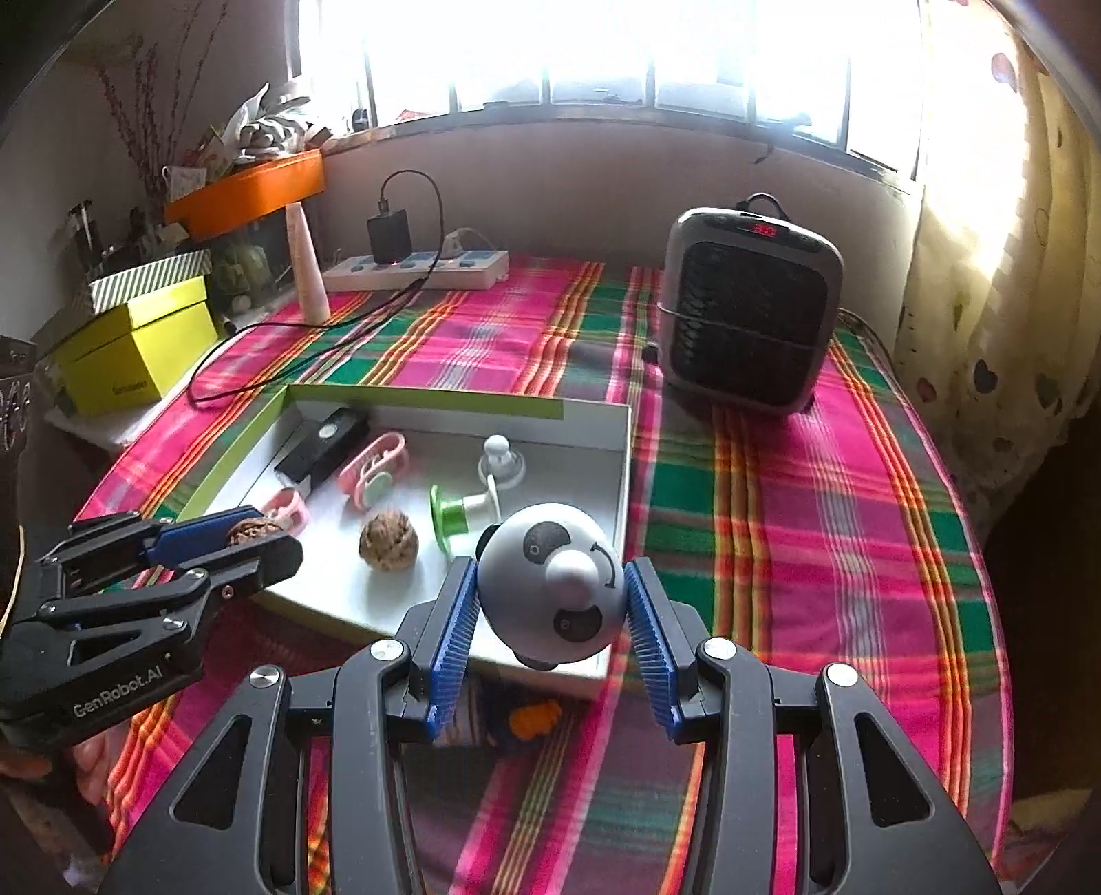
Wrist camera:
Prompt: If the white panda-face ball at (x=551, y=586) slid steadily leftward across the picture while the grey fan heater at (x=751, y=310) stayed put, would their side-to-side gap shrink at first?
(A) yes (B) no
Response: (B) no

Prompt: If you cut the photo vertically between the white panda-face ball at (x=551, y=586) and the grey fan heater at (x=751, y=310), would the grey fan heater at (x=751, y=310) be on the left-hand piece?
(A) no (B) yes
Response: (A) no

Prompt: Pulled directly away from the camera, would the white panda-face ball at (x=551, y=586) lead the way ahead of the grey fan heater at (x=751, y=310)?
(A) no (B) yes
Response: (A) no

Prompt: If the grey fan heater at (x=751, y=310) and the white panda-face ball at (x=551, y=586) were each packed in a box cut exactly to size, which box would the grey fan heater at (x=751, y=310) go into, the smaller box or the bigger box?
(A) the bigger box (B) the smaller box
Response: (A) the bigger box

